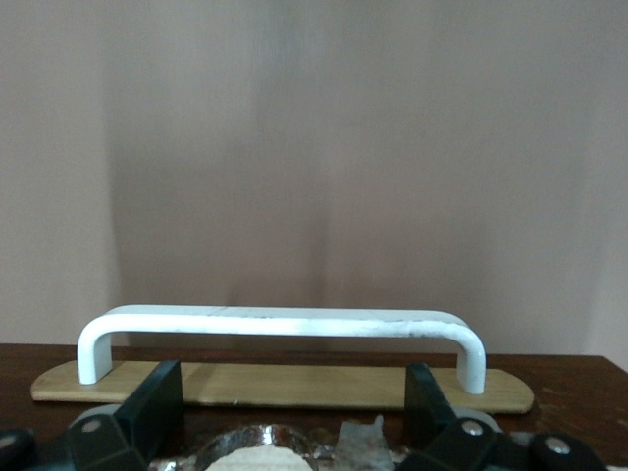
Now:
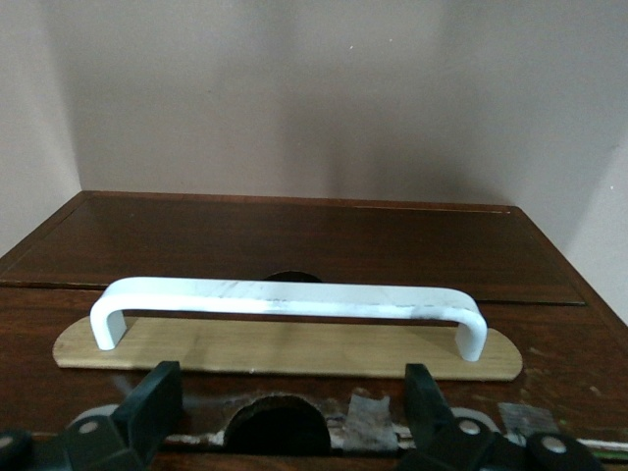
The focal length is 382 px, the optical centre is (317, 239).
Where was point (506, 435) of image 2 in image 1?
on the gripper
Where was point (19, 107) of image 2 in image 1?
[74, 323]
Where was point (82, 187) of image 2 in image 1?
hidden
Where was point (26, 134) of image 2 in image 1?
[74, 343]
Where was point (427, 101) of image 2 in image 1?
hidden
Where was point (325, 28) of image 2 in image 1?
[322, 268]
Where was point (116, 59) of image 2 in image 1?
[157, 289]
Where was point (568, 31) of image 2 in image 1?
[515, 267]
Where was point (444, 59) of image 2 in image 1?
[419, 287]
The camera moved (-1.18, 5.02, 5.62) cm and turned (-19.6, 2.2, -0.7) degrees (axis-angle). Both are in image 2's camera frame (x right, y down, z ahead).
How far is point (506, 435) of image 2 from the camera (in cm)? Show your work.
In image 1: it moves with the camera, so can't triangulate
Estimated depth ≈ 13.7 cm
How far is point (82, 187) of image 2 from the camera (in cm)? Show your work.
In image 1: hidden, so can't triangulate
Estimated depth ≈ 29.5 cm
